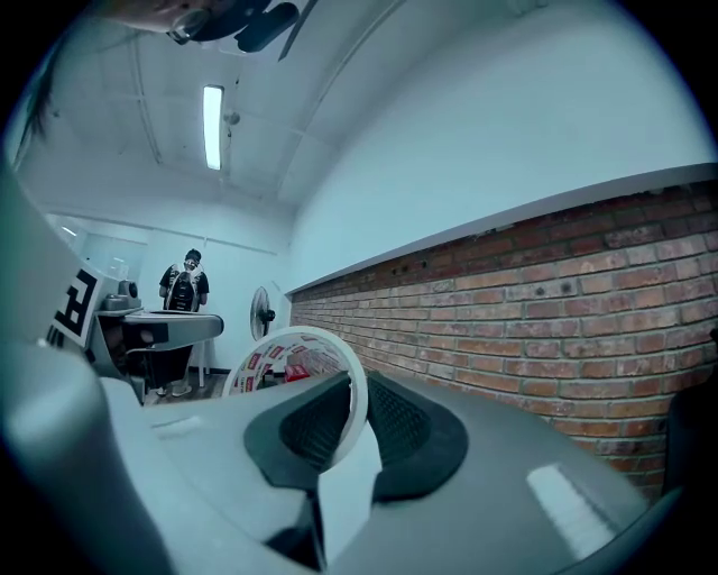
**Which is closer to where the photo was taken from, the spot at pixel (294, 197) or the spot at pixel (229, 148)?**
the spot at pixel (229, 148)

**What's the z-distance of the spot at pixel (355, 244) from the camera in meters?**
about 1.11m

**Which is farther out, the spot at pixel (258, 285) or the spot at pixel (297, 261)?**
the spot at pixel (258, 285)

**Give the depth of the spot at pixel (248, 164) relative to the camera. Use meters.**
about 2.20m

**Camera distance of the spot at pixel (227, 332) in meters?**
about 2.37m

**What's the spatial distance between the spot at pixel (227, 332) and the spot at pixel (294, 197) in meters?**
about 2.72m

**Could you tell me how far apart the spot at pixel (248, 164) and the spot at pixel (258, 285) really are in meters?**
about 2.12m

